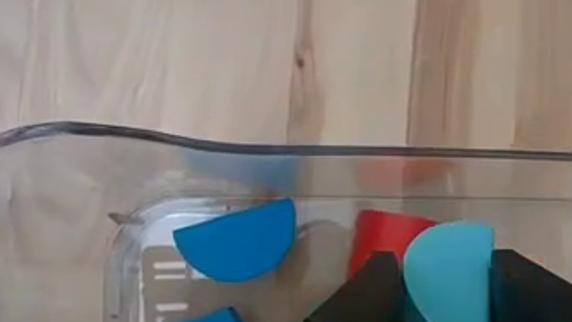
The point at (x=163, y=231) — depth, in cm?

About 21.3 cm

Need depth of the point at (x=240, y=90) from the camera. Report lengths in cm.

About 22.0 cm

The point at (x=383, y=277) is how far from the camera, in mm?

About 88 mm

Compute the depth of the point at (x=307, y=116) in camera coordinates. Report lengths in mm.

About 221 mm

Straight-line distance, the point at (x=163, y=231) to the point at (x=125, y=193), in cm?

About 1.9 cm

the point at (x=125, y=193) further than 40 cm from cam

Nope

